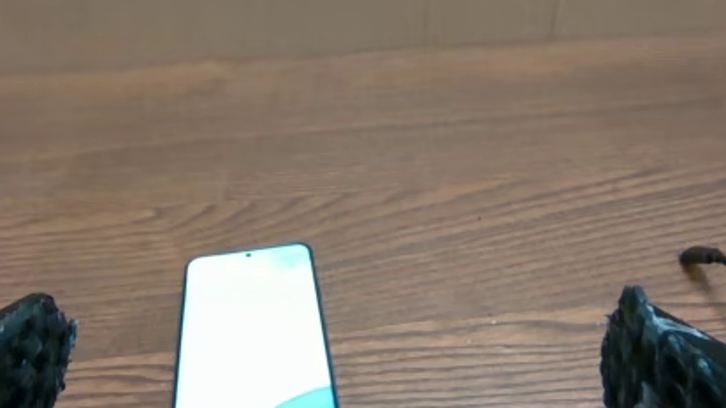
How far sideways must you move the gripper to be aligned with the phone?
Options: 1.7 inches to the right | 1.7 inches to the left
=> 1.7 inches to the left
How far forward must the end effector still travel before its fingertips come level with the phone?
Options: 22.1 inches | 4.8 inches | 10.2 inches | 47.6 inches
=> 4.8 inches
